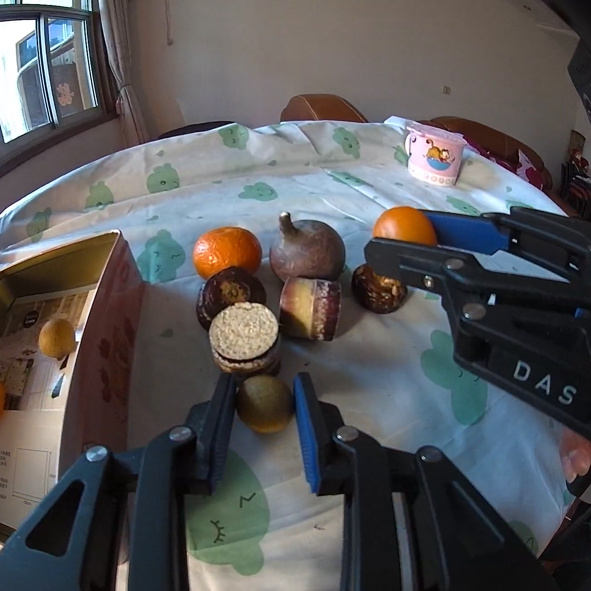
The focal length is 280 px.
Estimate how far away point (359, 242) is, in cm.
21.7
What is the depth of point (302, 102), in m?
1.160
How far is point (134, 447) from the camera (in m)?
0.114
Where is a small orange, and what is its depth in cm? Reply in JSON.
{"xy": [220, 249], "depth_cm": 17.0}
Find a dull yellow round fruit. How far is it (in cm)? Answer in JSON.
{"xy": [265, 403], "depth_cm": 10.7}
